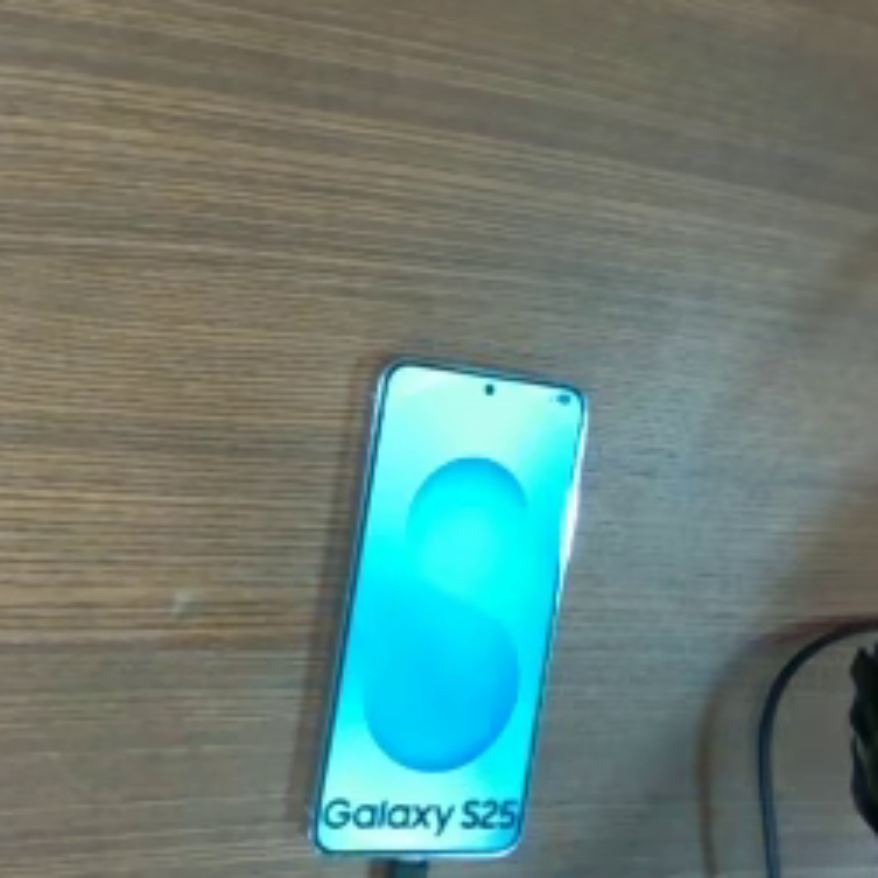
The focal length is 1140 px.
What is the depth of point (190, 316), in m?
0.319
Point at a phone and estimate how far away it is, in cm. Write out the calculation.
Pixel: (477, 432)
Edge pixels: (415, 855), (489, 371)
Size in pixels = sqrt((489 - 415)^2 + (855 - 371)^2) = 490 px
True size ≈ 14.7 cm
Depth = focal length * true size / size in pixels = 1140 * 14.7 / 490 = 34.2 cm
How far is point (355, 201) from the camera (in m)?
0.337
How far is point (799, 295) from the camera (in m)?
0.398
